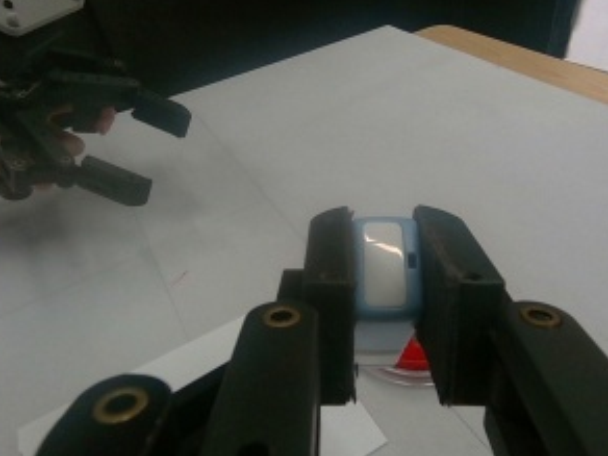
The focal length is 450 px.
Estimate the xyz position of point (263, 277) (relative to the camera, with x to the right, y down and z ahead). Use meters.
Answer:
(-0.025, 0.031, 0.288)

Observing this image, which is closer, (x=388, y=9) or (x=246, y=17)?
(x=246, y=17)

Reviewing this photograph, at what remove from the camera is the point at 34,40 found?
0.264m

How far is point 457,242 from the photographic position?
0.082 meters

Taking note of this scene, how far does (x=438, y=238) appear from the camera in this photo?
3.29 inches

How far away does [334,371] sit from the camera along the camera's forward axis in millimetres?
77

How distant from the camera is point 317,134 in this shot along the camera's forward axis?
409mm

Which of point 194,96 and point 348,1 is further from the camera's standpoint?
point 348,1

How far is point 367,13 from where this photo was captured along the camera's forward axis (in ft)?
4.002

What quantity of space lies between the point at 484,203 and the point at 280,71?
1.029 ft

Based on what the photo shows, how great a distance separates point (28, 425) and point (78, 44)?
1.045 metres

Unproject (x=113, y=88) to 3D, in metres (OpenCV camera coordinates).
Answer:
(-0.130, -0.096, 0.321)

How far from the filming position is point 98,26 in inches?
41.54

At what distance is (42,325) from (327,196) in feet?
0.661

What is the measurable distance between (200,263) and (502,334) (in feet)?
0.852

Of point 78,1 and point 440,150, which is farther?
point 440,150

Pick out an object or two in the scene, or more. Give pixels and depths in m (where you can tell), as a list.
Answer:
- tabletop (571, 203): 0.291 m
- red dish (413, 359)

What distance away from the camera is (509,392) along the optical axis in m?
0.067
